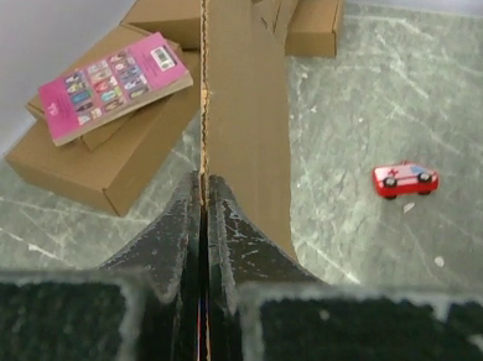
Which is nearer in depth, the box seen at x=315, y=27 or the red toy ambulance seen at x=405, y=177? The red toy ambulance.
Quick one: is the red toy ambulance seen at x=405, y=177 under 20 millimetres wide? No.
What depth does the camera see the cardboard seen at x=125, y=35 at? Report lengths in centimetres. Approx. 75.7 centimetres.
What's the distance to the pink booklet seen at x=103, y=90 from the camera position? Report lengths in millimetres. Approx. 666 millimetres.
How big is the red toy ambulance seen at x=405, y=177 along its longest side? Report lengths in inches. Approx. 2.8 inches.
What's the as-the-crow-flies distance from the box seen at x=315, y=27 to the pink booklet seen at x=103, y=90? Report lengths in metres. Approx. 0.330 metres.
